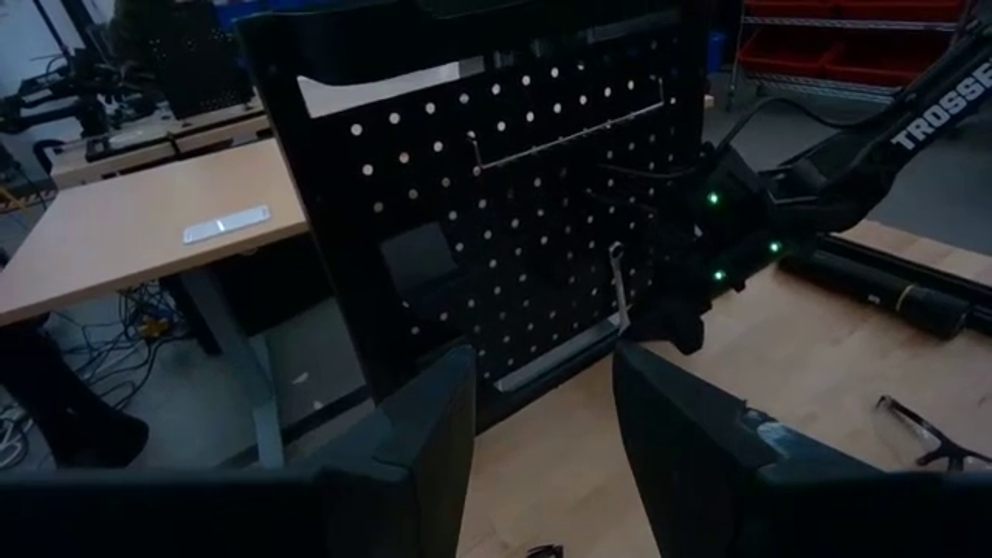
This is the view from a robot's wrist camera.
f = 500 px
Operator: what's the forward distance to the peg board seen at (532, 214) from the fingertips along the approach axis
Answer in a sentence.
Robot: The along-axis distance from the fingertips to the peg board seen at (532, 214) works out to 401 mm.
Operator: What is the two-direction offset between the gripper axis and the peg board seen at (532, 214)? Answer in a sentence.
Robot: Aligning the claw with the peg board seen at (532, 214) in the gripper's own frame takes 22 mm right and 51 mm down.
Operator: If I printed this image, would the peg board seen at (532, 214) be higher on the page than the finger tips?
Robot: Yes.
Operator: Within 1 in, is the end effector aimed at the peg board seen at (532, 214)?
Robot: No
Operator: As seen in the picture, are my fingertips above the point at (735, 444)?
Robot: Yes.
